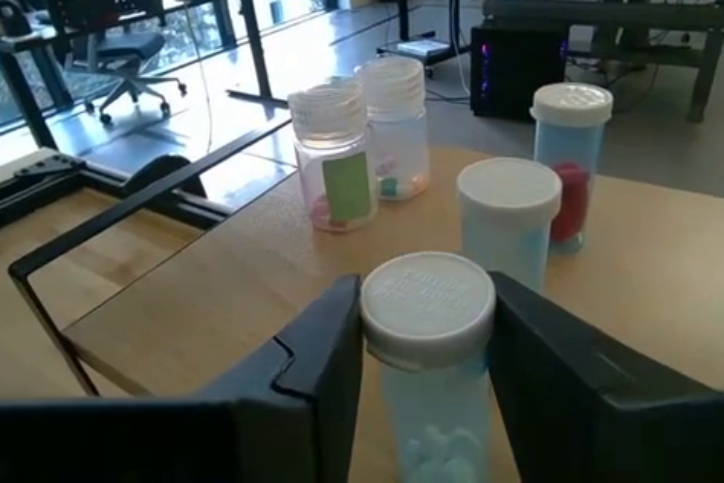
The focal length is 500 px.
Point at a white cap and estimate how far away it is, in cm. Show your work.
Location: (426, 291)
Opposite edges: (427, 252), (427, 369)
Apparent size = 369 - 252 = 117 px
Actual size ≈ 2.4 cm
Depth = focal length · actual size / apparent size = 500 · 2.4 / 117 = 10.3 cm
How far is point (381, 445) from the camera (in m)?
0.14
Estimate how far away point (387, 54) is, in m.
3.59
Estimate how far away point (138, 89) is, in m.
3.34
